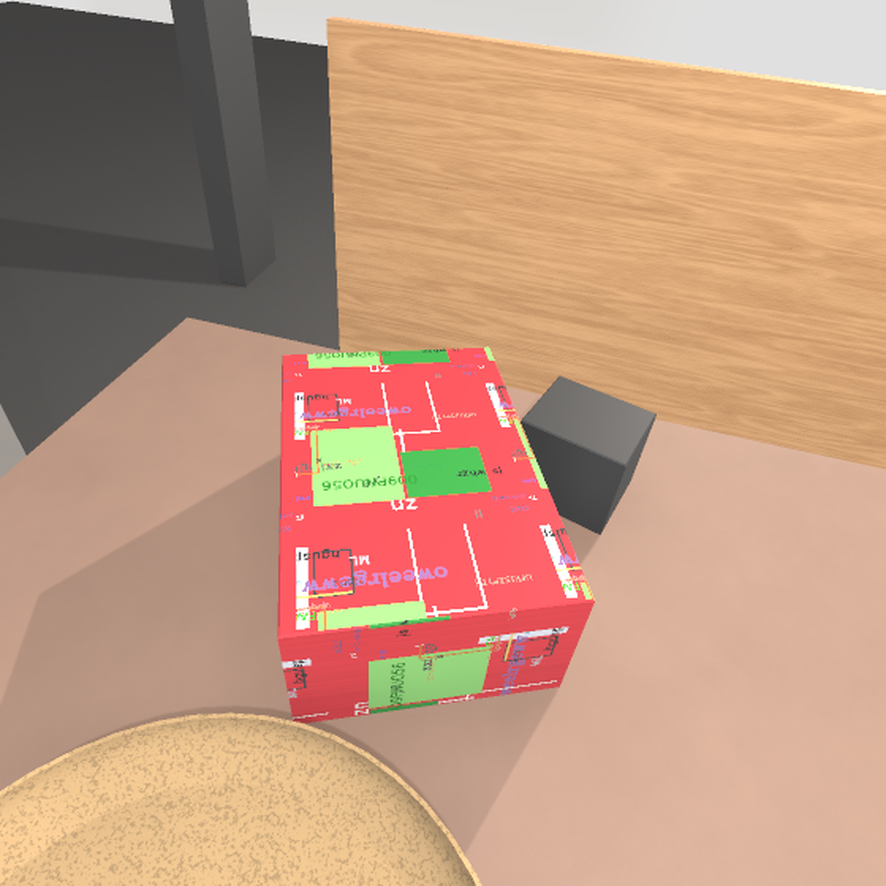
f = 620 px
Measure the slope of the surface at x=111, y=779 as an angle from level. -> About 37°
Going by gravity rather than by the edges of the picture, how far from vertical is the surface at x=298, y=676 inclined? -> About 0°
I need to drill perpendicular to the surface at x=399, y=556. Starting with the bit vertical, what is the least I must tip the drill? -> About 0°
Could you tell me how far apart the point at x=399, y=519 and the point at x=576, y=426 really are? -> About 5 inches
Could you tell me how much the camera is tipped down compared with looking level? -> About 42°
